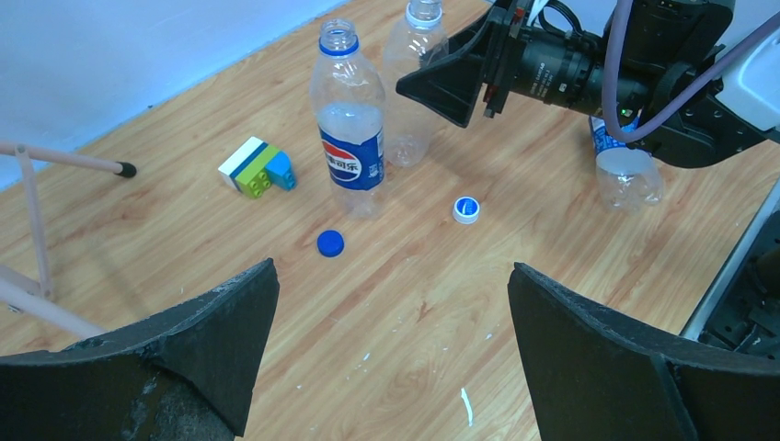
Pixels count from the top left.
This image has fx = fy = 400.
Ranking the objects by how close they appear to the image's bottom edge, closest first, does the bottle at pixel (345, 86) rank above the blue cap at pixel (328, 241)?
Answer: no
Rotate this image 180 degrees: would the blue cap at pixel (328, 241) then appear higher than the bottle at pixel (345, 86)?
Answer: yes
